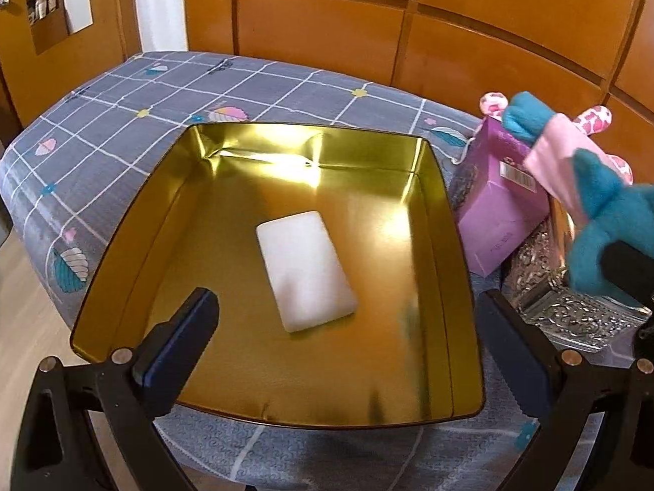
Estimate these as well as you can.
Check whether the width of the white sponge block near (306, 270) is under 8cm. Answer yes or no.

Yes.

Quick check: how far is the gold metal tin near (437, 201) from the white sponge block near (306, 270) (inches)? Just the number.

5.4

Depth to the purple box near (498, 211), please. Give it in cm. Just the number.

21.7

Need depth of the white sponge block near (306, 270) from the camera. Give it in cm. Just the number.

23.3

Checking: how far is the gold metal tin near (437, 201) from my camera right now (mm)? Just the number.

283

